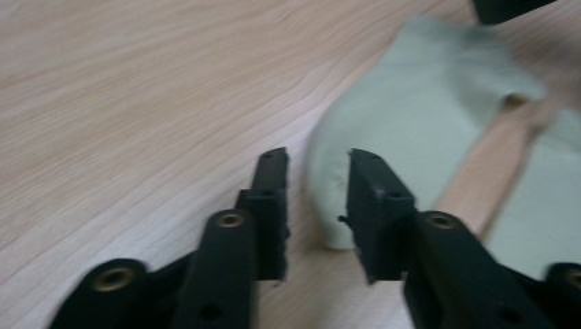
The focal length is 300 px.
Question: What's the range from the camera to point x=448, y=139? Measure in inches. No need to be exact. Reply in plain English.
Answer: By my estimate, point x=448, y=139 is 7 in from the camera.

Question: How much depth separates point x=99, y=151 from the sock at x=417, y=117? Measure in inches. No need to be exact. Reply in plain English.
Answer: Along the depth axis, the sock at x=417, y=117 lies beyond point x=99, y=151 by 1 in.

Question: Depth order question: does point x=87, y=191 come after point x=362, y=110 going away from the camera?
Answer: no

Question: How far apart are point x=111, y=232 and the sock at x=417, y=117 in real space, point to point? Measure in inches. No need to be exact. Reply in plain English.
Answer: The 3D distance between point x=111, y=232 and the sock at x=417, y=117 comes to 7 in.

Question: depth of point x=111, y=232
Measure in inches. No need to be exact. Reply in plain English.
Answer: Point x=111, y=232 is at a depth of 5 in.

